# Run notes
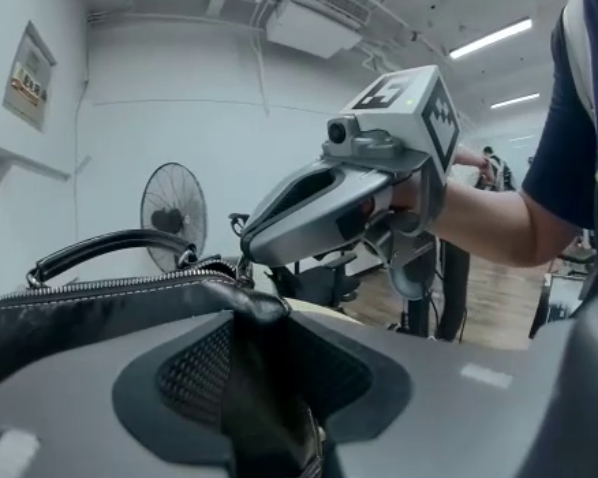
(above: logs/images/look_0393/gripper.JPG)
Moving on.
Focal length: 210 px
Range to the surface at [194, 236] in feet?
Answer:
4.5 feet
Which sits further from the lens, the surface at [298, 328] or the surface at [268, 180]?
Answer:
The surface at [268, 180]
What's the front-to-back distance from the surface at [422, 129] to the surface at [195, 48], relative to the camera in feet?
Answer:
4.0 feet
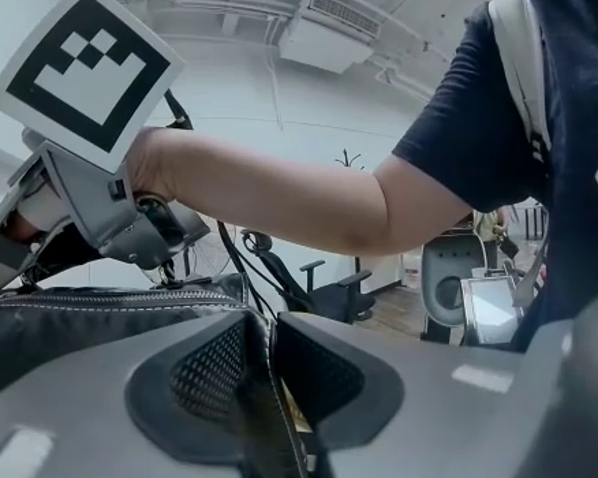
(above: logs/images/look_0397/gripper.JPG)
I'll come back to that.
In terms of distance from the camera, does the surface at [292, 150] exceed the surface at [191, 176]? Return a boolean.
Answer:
True
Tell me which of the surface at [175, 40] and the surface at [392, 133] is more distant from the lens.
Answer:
The surface at [392, 133]
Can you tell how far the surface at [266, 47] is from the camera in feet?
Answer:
5.7 feet
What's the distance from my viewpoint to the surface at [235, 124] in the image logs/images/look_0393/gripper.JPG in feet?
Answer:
5.6 feet
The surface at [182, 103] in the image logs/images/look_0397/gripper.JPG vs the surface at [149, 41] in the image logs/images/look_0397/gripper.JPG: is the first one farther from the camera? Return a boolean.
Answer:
True
